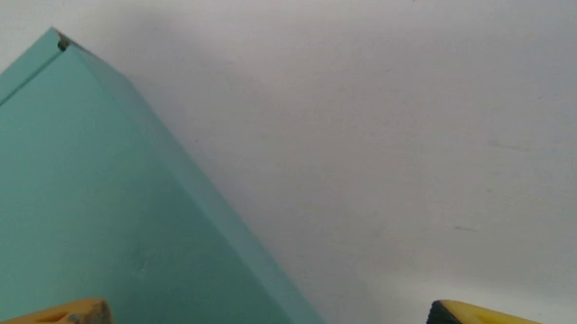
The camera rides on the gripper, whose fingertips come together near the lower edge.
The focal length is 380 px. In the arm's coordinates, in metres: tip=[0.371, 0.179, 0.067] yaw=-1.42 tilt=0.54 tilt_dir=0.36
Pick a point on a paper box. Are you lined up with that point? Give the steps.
Paper box: pixel (80, 267)
Where the gripper would land: (275, 312)
Offset right in the image ≈ -0.057 m
Offset up in the image ≈ 0.012 m
Image right, in the arm's axes = (cos(yaw), sin(yaw)) = (cos(-1.42), sin(-1.42)) = (0.150, -0.989)
Image up, in the arm's axes = (-sin(yaw), cos(yaw)) = (0.989, 0.150)
Move = offset right × image right + offset up × image up = -0.057 × (0.150, -0.989) + 0.012 × (0.989, 0.150) = (0.003, 0.058) m
New position = tip + move = (0.371, 0.179) + (0.003, 0.058) = (0.374, 0.237) m
Length of the move = √(0.003² + 0.058²) = 0.058 m
Lined up (within 0.02 m)? 0.058 ≥ 0.02, so no
